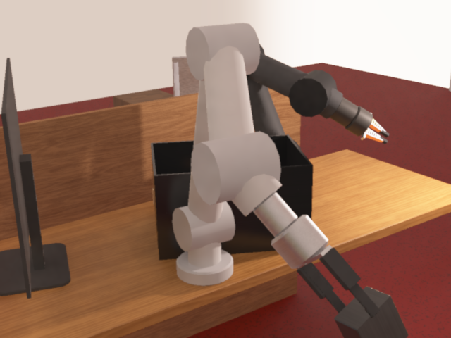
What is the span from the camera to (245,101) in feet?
3.640

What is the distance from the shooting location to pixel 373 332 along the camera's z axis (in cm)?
97.3

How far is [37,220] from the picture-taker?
1480mm

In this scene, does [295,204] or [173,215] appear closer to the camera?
[173,215]

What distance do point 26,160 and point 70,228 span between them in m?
0.373

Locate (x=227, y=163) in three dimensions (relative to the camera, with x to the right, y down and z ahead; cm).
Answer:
(0.3, -0.8, 97.9)

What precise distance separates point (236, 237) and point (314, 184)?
52.8 centimetres

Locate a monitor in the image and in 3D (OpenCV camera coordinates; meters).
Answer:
(55, 253), at (-0.420, 0.210, 1.596)

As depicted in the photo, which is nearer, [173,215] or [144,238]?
[173,215]

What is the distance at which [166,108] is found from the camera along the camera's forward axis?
2.196 meters

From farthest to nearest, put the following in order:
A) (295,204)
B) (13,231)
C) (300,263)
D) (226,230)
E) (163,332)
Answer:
(163,332)
(13,231)
(295,204)
(226,230)
(300,263)

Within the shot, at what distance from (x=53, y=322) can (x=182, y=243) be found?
32.2 centimetres

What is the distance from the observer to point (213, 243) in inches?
57.21

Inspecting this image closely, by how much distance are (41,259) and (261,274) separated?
51.4cm

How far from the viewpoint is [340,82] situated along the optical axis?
6862 millimetres

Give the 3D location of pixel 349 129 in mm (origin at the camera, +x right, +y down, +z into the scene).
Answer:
(346, -111, 1796)

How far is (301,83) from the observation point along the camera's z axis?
172.8 cm

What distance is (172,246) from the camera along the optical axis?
5.140 feet
